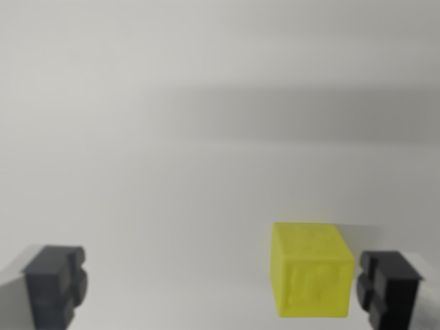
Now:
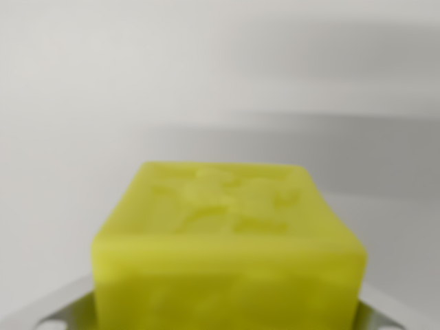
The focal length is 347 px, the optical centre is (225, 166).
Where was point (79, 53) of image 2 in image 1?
[190, 186]
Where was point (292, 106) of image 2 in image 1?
[355, 218]
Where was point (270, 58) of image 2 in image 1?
[338, 185]
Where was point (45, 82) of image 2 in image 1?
[163, 207]
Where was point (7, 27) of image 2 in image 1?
[136, 169]
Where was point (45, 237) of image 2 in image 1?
[157, 318]
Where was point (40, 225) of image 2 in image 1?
[154, 309]
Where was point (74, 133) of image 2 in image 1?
[183, 242]
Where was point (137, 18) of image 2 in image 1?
[236, 161]
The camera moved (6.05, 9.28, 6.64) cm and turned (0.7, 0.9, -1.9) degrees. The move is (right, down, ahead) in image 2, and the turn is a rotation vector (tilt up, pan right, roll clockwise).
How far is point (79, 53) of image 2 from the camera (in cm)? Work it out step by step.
Same point in image 1: (190, 186)
Lens distortion: small
With the camera's turn undone = (190, 186) rotated by (-0.7, -0.9, 1.9) degrees = (184, 189)
Disparity in y = 189 - 53 = 136 px
Pixels from centre = 189 - 166 = 23 px
Depth = (focal length * move down - pixels from centre * move ahead) / disparity = (347 * 9.28 - 23 * 6.64) / 136 = (3220.16 - 152.72) / 136 = 3067.44 / 136 = 22.6 cm
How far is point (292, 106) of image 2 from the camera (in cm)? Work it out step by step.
Same point in image 1: (355, 218)
Lens distortion: small
With the camera's turn undone = (355, 218) rotated by (-0.7, -0.9, 1.9) degrees = (347, 226)
Disparity in y = 226 - 106 = 120 px
Pixels from centre = 226 - 166 = 60 px
Depth = (focal length * move down - pixels from centre * move ahead) / disparity = (347 * 9.28 - 60 * 6.64) / 120 = (3220.16 - 398.4) / 120 = 2821.76 / 120 = 23.5 cm
